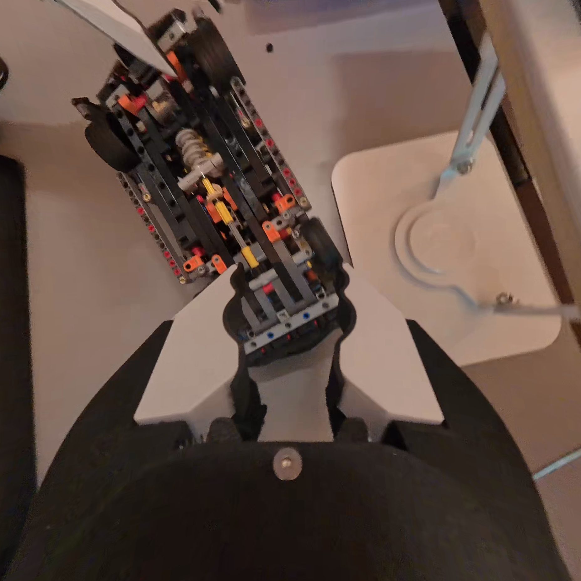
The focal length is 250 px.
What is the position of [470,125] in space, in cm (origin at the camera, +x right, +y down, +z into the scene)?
(13.6, -12.5, 18.9)

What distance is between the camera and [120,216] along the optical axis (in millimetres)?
267

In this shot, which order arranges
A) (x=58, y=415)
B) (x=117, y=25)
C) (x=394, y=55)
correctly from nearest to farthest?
(x=117, y=25) → (x=58, y=415) → (x=394, y=55)

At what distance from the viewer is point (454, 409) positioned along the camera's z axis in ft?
0.21

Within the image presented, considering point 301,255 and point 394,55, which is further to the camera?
point 394,55

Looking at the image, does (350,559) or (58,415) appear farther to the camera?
(58,415)

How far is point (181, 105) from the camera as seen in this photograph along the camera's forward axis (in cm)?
19.2

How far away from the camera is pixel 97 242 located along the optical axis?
263 mm

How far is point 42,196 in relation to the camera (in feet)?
0.90

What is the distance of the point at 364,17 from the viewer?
293 mm

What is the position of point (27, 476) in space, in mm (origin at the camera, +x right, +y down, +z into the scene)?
(-231, 164, 223)

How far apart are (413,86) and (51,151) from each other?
1.338 ft

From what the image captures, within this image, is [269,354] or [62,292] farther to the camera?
[62,292]

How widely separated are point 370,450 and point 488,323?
0.792ft

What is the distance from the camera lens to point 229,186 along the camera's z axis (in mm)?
193

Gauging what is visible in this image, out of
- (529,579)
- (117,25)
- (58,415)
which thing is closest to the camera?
(529,579)

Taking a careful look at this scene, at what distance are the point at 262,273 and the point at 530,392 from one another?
0.25 m

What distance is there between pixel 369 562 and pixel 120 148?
0.858 ft

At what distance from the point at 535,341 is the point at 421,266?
11.7 cm

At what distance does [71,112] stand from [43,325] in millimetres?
241

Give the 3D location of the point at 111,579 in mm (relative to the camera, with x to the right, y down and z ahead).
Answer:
(-26, 42, 37)

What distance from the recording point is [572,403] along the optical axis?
0.22 m

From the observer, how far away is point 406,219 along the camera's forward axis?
0.24 meters
